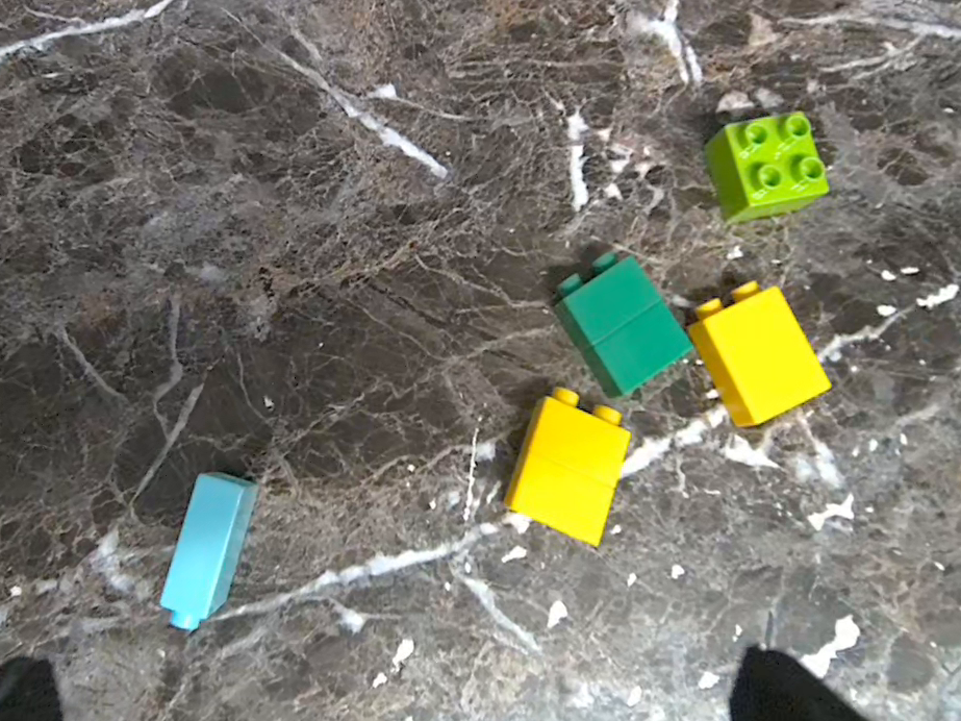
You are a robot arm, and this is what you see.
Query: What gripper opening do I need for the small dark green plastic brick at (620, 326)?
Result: approx. 1.4 inches
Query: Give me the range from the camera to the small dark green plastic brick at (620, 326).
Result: approx. 10.0 inches
